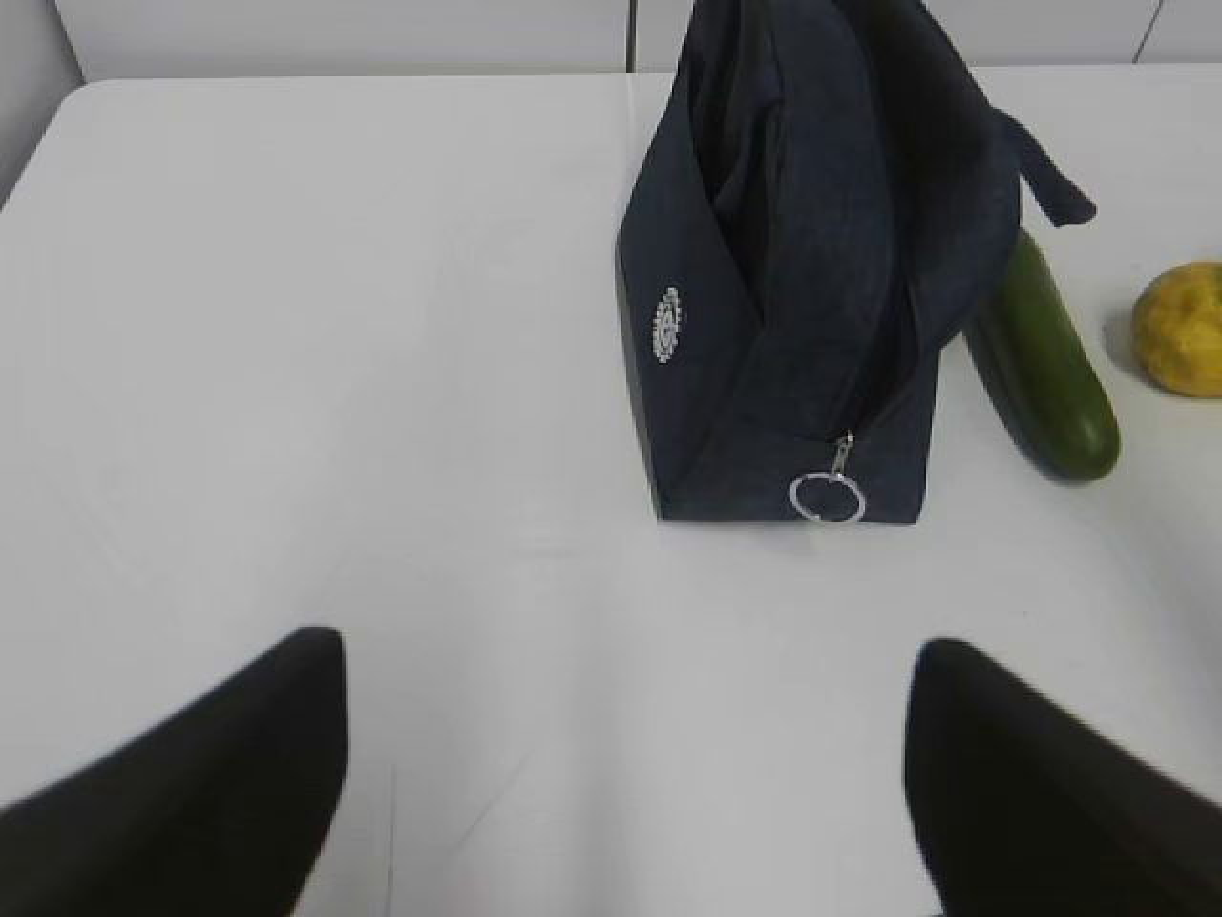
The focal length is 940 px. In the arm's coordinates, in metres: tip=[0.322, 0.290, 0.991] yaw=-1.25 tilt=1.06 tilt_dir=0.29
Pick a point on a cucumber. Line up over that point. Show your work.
Cucumber: at (1049, 373)
Spot straight below the gripper: below the picture
Offset right in the picture ~ 0.170 m
Offset up in the picture ~ 0.197 m
Picture right, in the arm's axes = (cos(yaw), sin(yaw)) = (cos(-1.25), sin(-1.25)) = (0.315, -0.949)
Picture up, in the arm's axes = (-sin(yaw), cos(yaw)) = (0.949, 0.315)
Move = offset right * picture right + offset up * picture up = 0.170 * (0.315, -0.949) + 0.197 * (0.949, 0.315) = (0.241, -0.099) m
Goal = tip + move = (0.322, 0.290) + (0.241, -0.099) = (0.563, 0.191) m
Distance to move = sqrt(0.241**2 + (-0.099)**2) = 0.261 m
Already lined up (within 0.02 m)? 0.261 >= 0.02, so no
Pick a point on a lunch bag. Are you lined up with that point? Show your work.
Lunch bag: at (821, 251)
Spot straight below the gripper: below the picture
Offset right in the picture ~ 0.057 m
Offset up in the picture ~ 0.156 m
Picture right, in the arm's axes = (cos(yaw), sin(yaw)) = (cos(-1.25), sin(-1.25)) = (0.315, -0.949)
Picture up, in the arm's axes = (-sin(yaw), cos(yaw)) = (0.949, 0.315)
Move = offset right * picture right + offset up * picture up = 0.057 * (0.315, -0.949) + 0.156 * (0.949, 0.315) = (0.166, -0.005) m
Goal = tip + move = (0.322, 0.290) + (0.166, -0.005) = (0.488, 0.285) m
Distance to move = sqrt(0.166**2 + (-0.005)**2) = 0.166 m
Lined up (within 0.02 m)? 0.166 >= 0.02, so no
